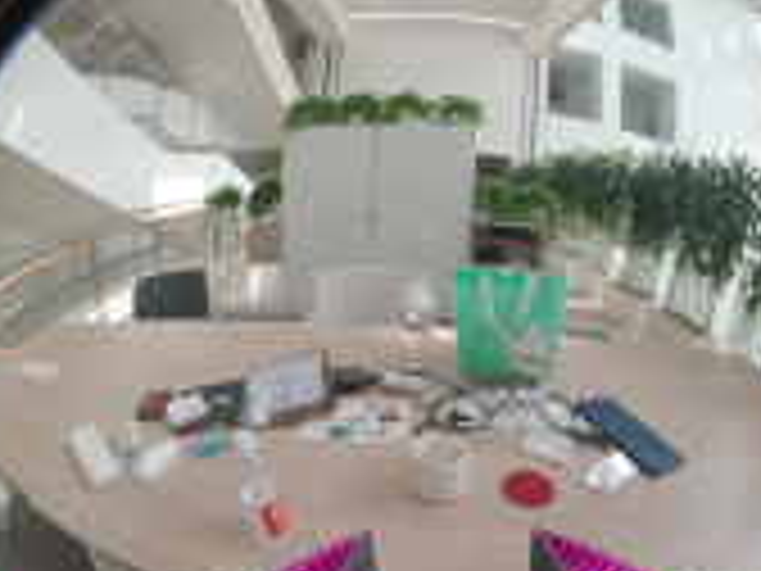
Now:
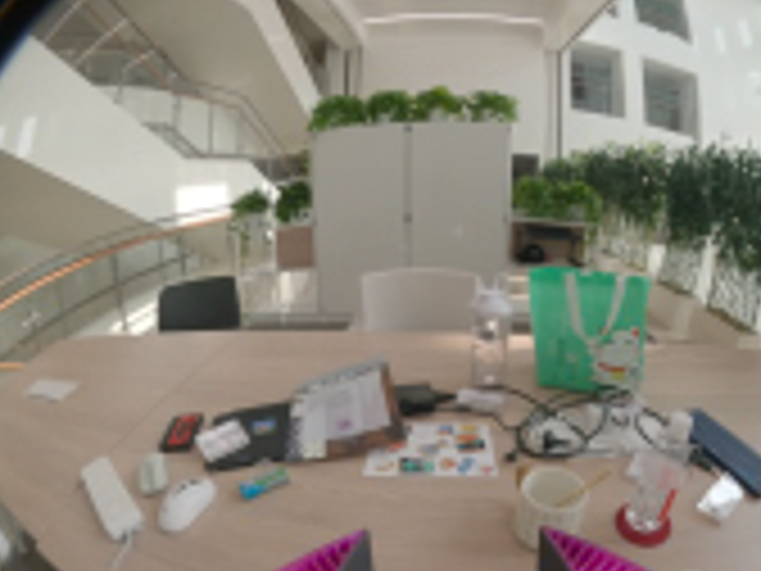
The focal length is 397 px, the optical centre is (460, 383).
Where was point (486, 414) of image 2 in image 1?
[406, 393]
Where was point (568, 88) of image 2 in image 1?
[545, 92]
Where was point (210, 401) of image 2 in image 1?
[178, 379]
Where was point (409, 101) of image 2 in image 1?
[380, 103]
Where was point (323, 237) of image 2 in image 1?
[291, 233]
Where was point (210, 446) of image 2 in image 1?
[177, 414]
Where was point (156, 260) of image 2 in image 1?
[131, 251]
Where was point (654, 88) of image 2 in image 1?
[632, 94]
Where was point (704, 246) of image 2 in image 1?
[663, 251]
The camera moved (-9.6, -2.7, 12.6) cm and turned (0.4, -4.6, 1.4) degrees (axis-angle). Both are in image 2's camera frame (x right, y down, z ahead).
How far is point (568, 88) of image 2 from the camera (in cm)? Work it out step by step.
In image 1: (545, 92)
Lens distortion: too large to triangulate
Depth ≈ 537.8 cm
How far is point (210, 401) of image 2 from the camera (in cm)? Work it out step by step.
In image 1: (178, 379)
Lens distortion: too large to triangulate
Depth ≈ 76.2 cm
